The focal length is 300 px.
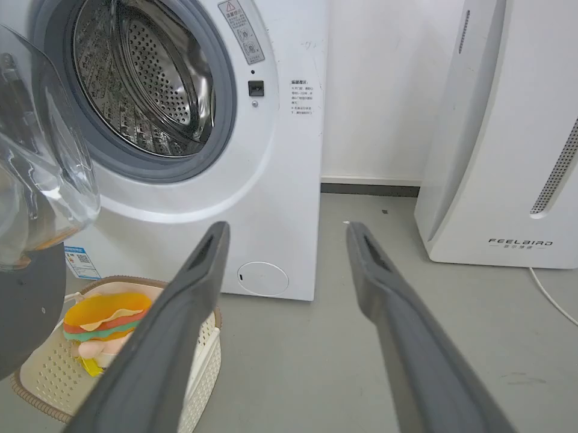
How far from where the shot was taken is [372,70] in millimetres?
842

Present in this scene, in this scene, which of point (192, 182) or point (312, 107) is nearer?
point (312, 107)

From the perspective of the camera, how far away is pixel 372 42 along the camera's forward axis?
2.635ft

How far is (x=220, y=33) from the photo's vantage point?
0.397 meters

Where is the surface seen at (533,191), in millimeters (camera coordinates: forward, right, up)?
(621, 514, 53)

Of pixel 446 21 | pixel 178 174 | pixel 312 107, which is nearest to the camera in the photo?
pixel 312 107

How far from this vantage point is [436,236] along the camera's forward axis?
0.753 metres

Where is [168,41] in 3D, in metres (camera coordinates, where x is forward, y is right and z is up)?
(0.682, -0.284, 0.416)

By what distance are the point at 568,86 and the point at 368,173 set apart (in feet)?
1.914

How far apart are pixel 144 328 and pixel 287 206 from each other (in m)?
0.459

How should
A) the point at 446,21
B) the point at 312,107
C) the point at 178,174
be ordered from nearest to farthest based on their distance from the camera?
the point at 312,107, the point at 178,174, the point at 446,21

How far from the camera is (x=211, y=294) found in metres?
0.090

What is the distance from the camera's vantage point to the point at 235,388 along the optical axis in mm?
558

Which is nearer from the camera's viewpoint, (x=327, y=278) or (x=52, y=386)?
(x=52, y=386)

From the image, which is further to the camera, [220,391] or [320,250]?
[320,250]

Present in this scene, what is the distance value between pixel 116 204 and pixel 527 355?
88.7 cm

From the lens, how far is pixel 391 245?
2.865 feet

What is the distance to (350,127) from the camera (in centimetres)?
94.6

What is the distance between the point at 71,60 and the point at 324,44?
45.3 cm

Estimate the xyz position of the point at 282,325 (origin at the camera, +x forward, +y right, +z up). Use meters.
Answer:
(0.664, -0.016, -0.243)

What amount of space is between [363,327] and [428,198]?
389mm

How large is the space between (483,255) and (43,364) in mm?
963

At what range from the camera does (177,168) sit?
1.732 feet
